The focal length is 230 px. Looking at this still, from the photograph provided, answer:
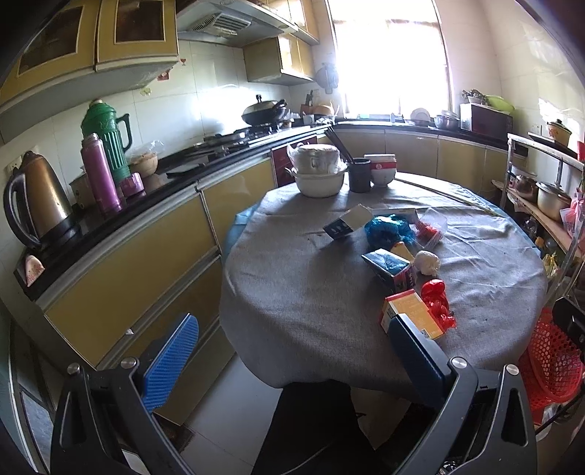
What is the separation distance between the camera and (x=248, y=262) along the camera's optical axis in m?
0.452

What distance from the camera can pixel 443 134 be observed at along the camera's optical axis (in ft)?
4.068

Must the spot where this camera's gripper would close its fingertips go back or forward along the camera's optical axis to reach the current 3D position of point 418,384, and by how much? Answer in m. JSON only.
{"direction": "back", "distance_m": 0.062}

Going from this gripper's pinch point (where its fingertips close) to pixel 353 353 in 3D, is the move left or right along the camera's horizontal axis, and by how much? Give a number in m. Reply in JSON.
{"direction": "right", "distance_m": 0.079}

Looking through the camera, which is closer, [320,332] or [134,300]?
[320,332]

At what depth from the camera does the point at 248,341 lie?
0.350 metres

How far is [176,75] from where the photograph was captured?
862mm

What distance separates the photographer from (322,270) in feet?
1.326

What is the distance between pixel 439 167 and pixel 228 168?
5.111 ft

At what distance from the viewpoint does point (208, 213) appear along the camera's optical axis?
0.655 meters

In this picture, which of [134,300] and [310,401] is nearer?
[310,401]

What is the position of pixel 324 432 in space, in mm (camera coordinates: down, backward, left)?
(282, -259, -49)

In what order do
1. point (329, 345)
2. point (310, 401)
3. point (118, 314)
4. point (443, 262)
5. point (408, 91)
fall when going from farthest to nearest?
point (408, 91)
point (118, 314)
point (443, 262)
point (310, 401)
point (329, 345)

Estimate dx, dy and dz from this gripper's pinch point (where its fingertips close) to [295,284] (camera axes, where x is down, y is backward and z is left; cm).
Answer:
(2.4, -25.3, -0.5)

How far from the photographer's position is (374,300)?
12.90 inches

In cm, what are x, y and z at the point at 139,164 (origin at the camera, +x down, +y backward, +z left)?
(-32.9, -66.2, 58.3)

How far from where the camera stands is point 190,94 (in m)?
1.006

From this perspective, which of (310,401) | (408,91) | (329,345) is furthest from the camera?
(408,91)

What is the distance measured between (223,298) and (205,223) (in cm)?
33.3

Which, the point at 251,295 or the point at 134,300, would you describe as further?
the point at 134,300

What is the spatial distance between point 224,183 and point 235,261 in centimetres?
35.8

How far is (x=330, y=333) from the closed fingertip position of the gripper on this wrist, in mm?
185

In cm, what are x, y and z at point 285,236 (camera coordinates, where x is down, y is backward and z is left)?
(-3.2, -52.0, 1.7)

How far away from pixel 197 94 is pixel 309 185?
1071mm

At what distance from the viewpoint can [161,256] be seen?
517 millimetres

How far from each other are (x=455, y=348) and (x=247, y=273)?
376 millimetres

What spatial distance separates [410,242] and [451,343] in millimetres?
253
